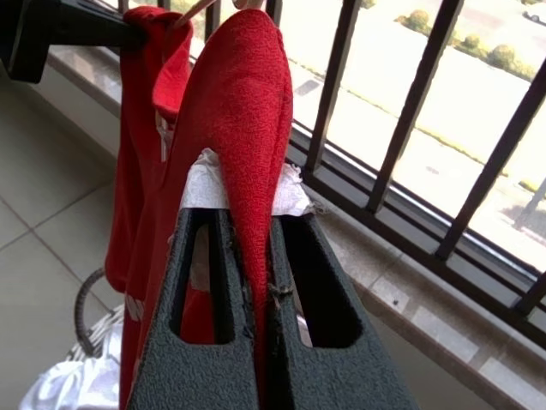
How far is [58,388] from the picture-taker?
66.7cm

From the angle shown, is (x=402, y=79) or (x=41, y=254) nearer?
(x=402, y=79)

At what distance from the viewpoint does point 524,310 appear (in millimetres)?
827

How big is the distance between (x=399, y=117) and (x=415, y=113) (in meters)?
0.024

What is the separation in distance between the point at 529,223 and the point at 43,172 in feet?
3.577

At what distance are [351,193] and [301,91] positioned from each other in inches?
7.70

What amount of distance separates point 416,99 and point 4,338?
0.884 m

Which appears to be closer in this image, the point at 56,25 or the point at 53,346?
the point at 56,25

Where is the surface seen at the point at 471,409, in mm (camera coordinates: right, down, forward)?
(293, 306, 881)

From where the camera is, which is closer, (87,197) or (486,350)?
(486,350)

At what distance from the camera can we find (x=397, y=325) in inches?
35.00

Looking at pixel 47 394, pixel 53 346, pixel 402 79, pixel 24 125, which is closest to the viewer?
pixel 47 394

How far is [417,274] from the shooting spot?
0.918m

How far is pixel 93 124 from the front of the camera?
1332 millimetres

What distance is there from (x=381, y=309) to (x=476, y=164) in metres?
0.257

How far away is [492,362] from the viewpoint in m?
0.839

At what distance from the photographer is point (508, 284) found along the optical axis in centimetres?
85.7

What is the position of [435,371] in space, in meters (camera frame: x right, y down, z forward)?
(0.243, 0.254, 0.891)

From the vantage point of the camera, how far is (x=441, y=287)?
906mm

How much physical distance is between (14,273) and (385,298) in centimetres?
78.8

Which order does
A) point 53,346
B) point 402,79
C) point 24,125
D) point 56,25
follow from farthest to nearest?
point 24,125, point 53,346, point 402,79, point 56,25

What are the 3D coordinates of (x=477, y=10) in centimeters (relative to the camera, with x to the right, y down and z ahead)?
(24.2, -23.3, 69.6)

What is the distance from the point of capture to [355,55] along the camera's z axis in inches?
33.60
